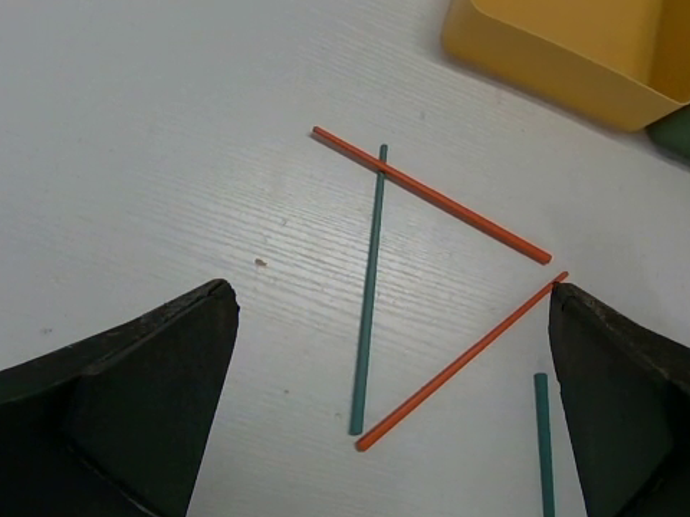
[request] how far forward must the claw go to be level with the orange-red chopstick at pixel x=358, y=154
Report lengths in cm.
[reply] 20
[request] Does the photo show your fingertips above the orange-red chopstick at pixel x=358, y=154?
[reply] no
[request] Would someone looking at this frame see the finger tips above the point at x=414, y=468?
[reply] yes
